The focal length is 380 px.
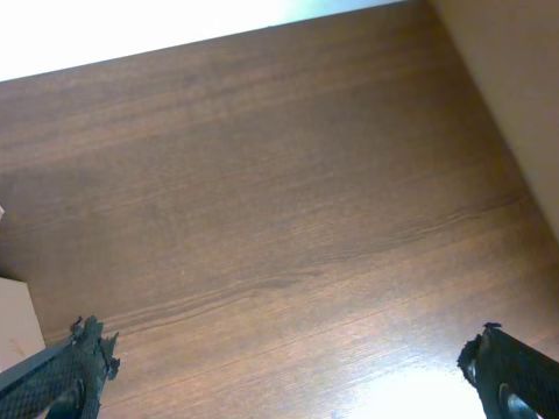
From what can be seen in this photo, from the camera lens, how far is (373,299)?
52.5 cm

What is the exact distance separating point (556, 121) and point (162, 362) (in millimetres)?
635

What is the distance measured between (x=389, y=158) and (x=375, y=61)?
0.612ft

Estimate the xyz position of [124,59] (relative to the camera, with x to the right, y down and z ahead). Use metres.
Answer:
(-0.247, -0.238, 0.606)

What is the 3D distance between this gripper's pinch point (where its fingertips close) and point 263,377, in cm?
43.0

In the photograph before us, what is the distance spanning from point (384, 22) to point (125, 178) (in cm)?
52.4

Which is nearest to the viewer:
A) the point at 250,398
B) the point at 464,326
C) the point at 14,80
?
the point at 250,398

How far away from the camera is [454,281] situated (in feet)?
1.781

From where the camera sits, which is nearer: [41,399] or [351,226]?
[41,399]

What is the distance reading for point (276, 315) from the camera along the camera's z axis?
0.508 meters

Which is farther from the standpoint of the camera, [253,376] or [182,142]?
[182,142]

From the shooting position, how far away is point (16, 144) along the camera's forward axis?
54.9 cm

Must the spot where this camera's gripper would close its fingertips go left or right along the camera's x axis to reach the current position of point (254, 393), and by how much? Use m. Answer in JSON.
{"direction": "left", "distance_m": 0.034}

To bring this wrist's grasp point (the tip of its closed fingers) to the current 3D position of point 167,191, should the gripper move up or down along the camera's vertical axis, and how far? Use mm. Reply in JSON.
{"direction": "up", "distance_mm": 61}

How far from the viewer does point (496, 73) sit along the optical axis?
605 millimetres

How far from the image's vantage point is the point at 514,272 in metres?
0.554

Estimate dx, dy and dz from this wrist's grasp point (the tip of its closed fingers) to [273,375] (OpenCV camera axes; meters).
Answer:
(-0.011, 0.179, 0.391)

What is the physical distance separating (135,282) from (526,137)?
62.6 centimetres

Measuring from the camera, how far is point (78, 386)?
0.275 feet

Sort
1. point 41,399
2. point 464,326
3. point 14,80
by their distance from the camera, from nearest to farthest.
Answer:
point 41,399, point 464,326, point 14,80

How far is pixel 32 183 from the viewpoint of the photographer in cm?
53.4

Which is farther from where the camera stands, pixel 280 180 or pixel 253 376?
pixel 280 180

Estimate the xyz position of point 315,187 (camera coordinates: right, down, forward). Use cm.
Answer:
(5.4, -3.2, 56.8)

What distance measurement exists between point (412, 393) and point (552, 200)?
0.365 m

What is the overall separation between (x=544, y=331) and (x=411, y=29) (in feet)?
1.792

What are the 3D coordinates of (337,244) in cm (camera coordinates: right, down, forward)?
(8.4, 5.1, 54.4)

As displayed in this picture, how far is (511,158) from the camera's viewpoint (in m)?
0.613
